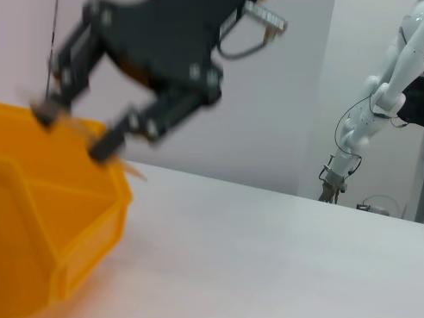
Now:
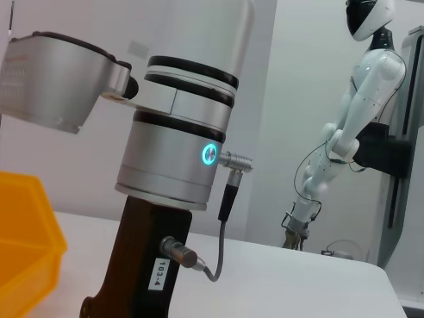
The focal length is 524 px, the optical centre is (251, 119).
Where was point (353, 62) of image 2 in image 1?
[405, 12]
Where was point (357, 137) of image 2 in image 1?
[403, 91]
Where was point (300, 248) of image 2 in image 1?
[335, 201]
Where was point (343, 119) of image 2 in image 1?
[389, 72]
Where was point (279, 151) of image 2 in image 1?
[318, 103]
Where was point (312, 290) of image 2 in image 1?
[378, 253]
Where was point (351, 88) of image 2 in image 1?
[399, 39]
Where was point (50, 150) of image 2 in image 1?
[101, 94]
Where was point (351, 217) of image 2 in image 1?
[389, 173]
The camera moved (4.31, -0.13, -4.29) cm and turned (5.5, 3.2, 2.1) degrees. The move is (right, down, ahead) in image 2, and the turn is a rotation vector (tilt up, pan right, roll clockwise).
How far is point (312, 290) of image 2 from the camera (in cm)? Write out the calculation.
Same point in image 1: (378, 253)
Lens distortion: small
Corrected for the turn = (378, 253) rotated by (-5.5, -3.2, -2.1) degrees = (356, 302)
Disparity in x = 356 - 312 = 44 px
Pixels from centre = 356 - 251 = 105 px
Depth = (focal length · move right - pixels from centre · move ahead) / disparity = (524 · 4.31 - 105 · (-4.29)) / 44 = (2258.44 - (-450.45)) / 44 = 2708.89 / 44 = 61.6 cm
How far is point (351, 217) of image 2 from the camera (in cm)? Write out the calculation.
Same point in image 1: (389, 173)
Lens distortion: small
Corrected for the turn = (389, 173) rotated by (-5.5, -3.2, -2.1) degrees = (363, 219)
Disparity in x = 363 - 351 = 12 px
Pixels from centre = 363 - 251 = 112 px
Depth = (focal length · move right - pixels from centre · move ahead) / disparity = (524 · 4.31 - 112 · (-4.29)) / 12 = (2258.44 - (-480.48)) / 12 = 2738.92 / 12 = 228.2 cm
